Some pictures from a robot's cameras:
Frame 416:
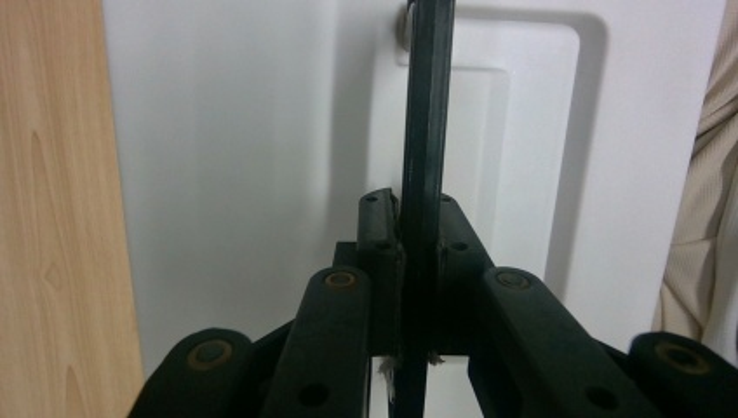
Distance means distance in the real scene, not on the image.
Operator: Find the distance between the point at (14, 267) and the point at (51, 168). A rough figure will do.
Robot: About 82 mm.
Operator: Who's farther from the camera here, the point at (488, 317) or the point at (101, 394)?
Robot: The point at (101, 394).
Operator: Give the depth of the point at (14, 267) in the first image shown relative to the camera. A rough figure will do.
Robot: About 271 mm.
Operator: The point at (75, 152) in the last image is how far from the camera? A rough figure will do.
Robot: About 253 mm.
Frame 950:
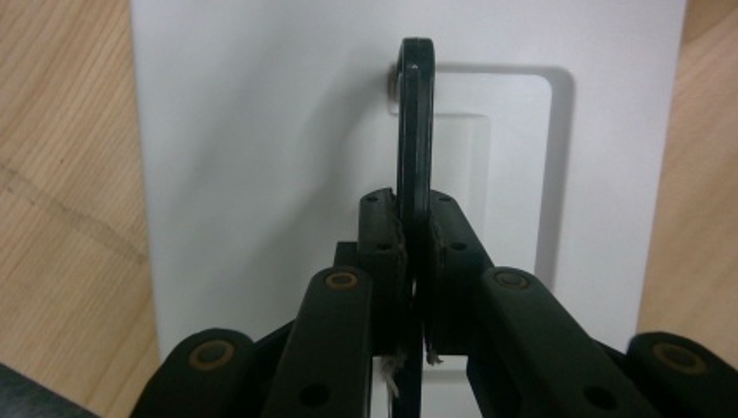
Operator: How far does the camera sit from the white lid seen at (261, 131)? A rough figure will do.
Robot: About 155 mm.
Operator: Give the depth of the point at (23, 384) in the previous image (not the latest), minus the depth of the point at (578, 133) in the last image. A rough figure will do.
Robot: 138 mm.
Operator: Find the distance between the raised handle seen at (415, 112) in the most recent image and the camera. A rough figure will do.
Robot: About 86 mm.
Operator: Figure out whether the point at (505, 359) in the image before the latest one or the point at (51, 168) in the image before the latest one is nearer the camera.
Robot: The point at (505, 359) in the image before the latest one.
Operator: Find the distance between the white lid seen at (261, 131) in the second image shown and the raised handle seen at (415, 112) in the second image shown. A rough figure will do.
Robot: About 89 mm.
